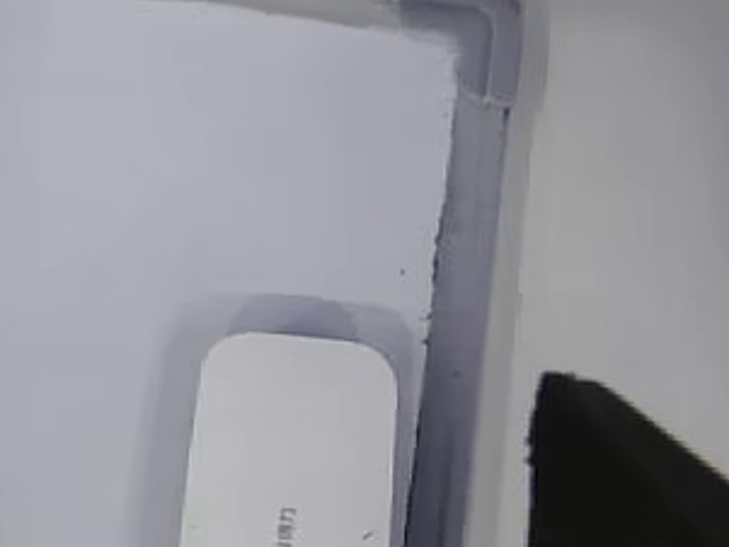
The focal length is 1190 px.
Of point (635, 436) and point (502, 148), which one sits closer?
point (635, 436)

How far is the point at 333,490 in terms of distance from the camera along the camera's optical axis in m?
0.357

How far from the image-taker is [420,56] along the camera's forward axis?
42.7 centimetres

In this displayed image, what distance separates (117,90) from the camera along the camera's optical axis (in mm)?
419

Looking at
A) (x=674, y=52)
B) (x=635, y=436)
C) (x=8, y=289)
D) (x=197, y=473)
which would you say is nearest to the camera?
(x=635, y=436)

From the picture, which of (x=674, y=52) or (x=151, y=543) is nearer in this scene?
(x=151, y=543)

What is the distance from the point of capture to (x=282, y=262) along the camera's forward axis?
0.404m

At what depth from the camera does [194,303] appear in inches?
15.69

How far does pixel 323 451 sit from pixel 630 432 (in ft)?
0.841

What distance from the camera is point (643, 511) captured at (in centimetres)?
9.8

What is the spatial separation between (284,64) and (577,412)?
328mm

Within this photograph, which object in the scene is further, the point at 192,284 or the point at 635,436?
the point at 192,284

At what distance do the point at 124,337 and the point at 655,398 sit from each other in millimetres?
175

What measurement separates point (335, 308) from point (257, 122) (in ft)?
0.239

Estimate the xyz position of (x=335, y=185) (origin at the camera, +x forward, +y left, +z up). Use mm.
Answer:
(412, 10, 31)

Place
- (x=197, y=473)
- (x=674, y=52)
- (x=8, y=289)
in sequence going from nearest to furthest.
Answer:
1. (x=197, y=473)
2. (x=8, y=289)
3. (x=674, y=52)

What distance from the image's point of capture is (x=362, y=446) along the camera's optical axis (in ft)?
1.184

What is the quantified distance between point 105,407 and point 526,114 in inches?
7.09

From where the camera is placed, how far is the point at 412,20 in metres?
0.430

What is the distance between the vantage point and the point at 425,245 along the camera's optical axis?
0.408 meters

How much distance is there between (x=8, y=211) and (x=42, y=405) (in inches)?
2.76

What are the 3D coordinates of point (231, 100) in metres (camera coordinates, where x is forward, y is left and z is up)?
(0.420, 0.047, 0.062)

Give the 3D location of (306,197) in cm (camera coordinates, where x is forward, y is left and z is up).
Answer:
(41.1, 2.0, 2.6)
